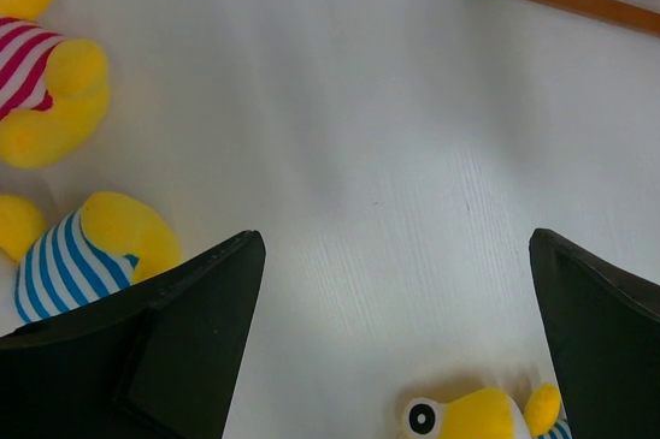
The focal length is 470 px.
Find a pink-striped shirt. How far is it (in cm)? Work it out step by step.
Position in the image: (28, 46)
Opposite edges: (31, 22), (31, 108)
Apparent size = 108 - 22 = 86 px
Actual size ~ 5.5 cm
Distance = focal length * actual size / apparent size = 470 * 5.5 / 86 = 30.1 cm
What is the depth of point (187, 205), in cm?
37.2
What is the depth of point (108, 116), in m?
0.356
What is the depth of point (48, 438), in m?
0.063
